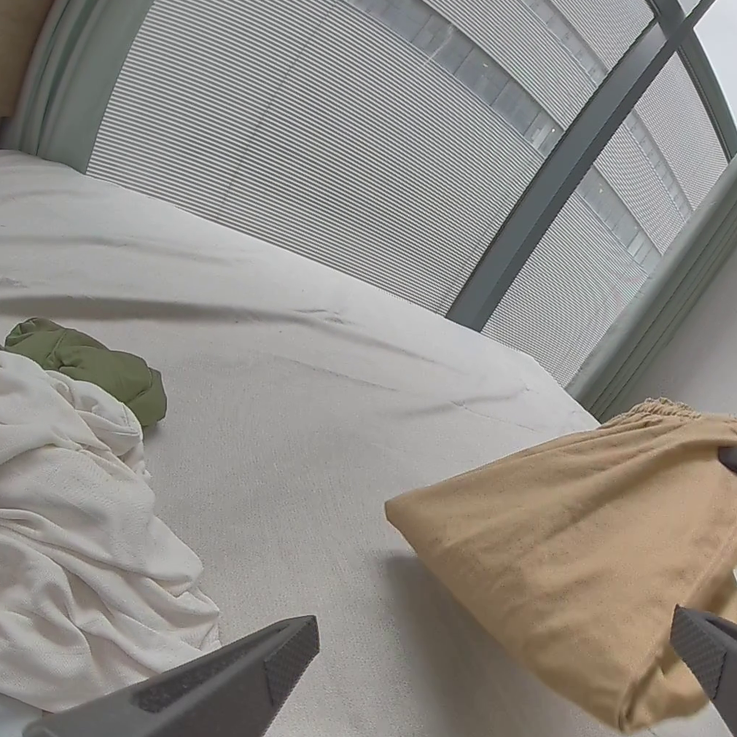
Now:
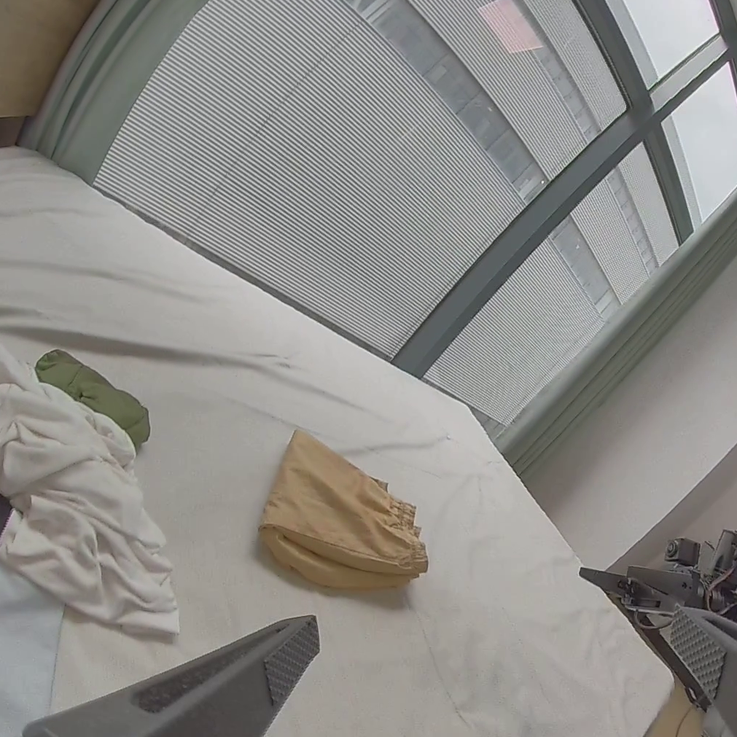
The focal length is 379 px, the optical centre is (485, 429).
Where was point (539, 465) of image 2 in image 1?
[612, 411]
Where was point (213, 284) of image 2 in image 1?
[237, 248]
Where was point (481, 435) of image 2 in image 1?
[555, 385]
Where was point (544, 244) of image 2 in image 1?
[593, 168]
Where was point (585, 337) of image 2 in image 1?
[645, 269]
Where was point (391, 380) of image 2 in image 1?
[452, 333]
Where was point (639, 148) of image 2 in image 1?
[674, 59]
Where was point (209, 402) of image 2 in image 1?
[249, 362]
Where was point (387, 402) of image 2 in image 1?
[456, 356]
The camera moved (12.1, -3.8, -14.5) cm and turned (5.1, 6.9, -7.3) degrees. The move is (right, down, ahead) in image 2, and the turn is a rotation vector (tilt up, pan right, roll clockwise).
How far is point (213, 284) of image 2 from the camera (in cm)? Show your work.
In image 1: (237, 248)
Lens distortion: too large to triangulate
Depth ≈ 81.0 cm
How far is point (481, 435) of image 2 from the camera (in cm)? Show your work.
In image 1: (555, 385)
Lens distortion: small
Corrected for the turn = (555, 385) rotated by (-5.1, -6.9, 7.3) degrees = (511, 425)
Shift in x = 511 - 481 = 30 px
Pixels from centre = 511 - 485 = 26 px
Depth = (focal length · move right - pixels from centre · move ahead) / shift = (379 · 12.1 - 26 · (-14.5)) / 30 = (4585.9 - (-377)) / 30 = 4962.9 / 30 = 165.4 cm
